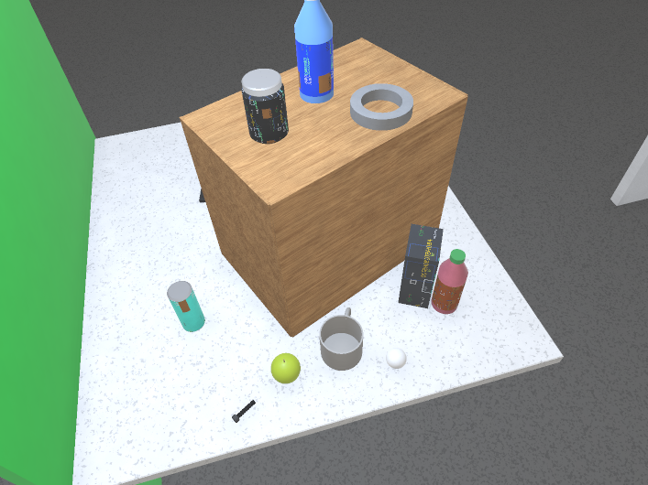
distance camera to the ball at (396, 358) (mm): 988
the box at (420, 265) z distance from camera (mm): 997
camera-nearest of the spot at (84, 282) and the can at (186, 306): can at (186, 306)
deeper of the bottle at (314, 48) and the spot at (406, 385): spot at (406, 385)
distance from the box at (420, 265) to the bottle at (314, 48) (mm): 474
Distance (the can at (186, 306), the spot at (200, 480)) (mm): 739
